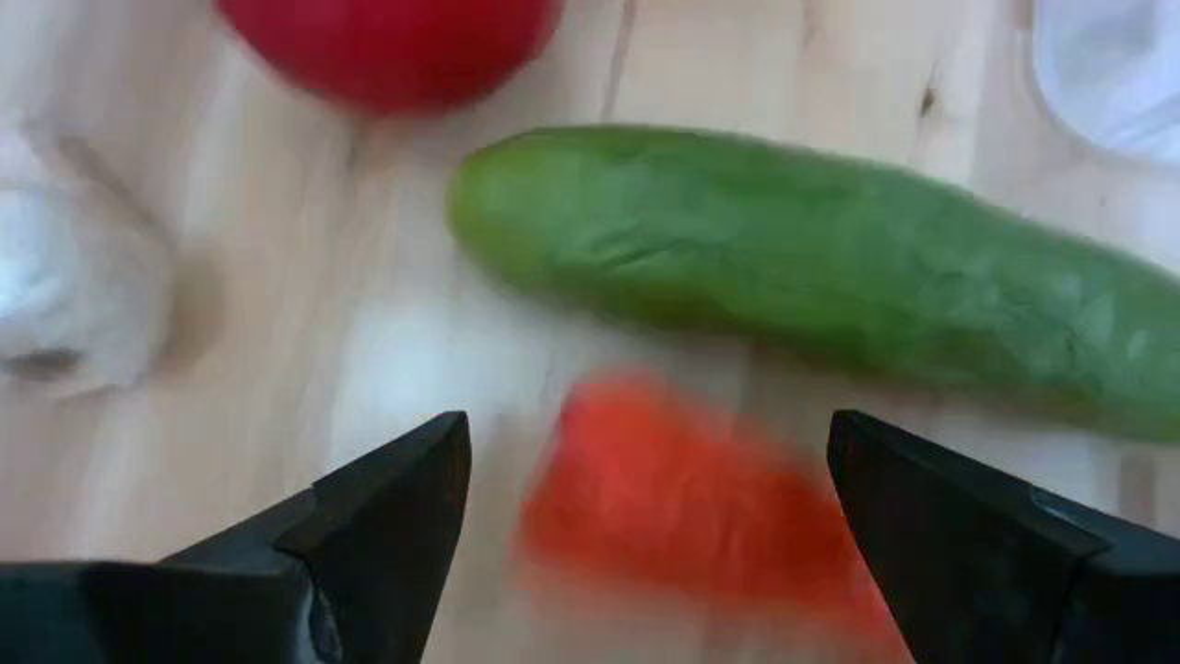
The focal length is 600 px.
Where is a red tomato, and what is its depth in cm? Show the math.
Position in the image: (402, 56)
Opposite edges: (262, 57), (533, 57)
Size in pixels = 533 - 262 = 271 px
Real size ≈ 4.6 cm
Depth = focal length * real size / size in pixels = 600 * 4.6 / 271 = 10.2 cm
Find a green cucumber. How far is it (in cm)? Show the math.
Position in the image: (801, 248)
Opposite edges: (806, 353), (851, 159)
Size in pixels = sqrt((851 - 806)^2 + (353 - 159)^2) = 199 px
Real size ≈ 3.5 cm
Depth = focal length * real size / size in pixels = 600 * 3.5 / 199 = 10.6 cm
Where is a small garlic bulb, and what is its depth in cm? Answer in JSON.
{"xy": [87, 277], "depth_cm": 10.4}
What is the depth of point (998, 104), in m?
0.14
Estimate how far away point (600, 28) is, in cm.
14.1
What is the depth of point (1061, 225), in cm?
14.1
